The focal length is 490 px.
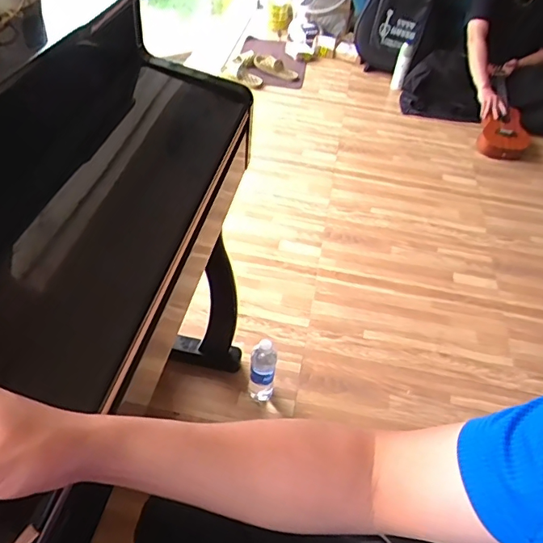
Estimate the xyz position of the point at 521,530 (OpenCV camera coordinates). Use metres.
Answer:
(0.161, 0.167, 0.312)

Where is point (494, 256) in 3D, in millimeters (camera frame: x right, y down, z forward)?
(767, -51, 1665)

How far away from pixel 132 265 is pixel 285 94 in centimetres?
129.8

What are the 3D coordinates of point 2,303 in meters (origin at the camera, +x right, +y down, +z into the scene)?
(-0.645, 0.076, 1.161)

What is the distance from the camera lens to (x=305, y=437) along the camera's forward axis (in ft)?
1.278

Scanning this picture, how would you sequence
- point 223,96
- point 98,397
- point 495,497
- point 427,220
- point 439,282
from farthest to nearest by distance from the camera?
point 427,220 → point 439,282 → point 98,397 → point 223,96 → point 495,497

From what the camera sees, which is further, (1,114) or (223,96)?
(1,114)

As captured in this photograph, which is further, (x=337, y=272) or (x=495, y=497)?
(x=337, y=272)

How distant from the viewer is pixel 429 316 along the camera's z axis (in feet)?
4.811

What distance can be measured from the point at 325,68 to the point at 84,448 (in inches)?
90.59

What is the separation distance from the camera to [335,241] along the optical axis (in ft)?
5.403

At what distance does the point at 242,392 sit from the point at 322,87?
152.7cm

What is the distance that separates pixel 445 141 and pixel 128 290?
1.488 m

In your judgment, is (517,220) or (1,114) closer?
(1,114)

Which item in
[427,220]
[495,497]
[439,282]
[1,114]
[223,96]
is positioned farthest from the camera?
[427,220]

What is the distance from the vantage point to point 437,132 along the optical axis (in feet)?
6.768

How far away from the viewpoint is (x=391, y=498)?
37.3 centimetres

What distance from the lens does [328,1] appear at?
2.352 metres

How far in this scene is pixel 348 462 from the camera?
389 mm

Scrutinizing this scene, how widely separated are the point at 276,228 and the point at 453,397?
775 mm

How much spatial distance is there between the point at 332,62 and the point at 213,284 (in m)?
1.687

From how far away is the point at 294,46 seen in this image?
256.3cm

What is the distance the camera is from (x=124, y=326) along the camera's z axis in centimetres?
127.9
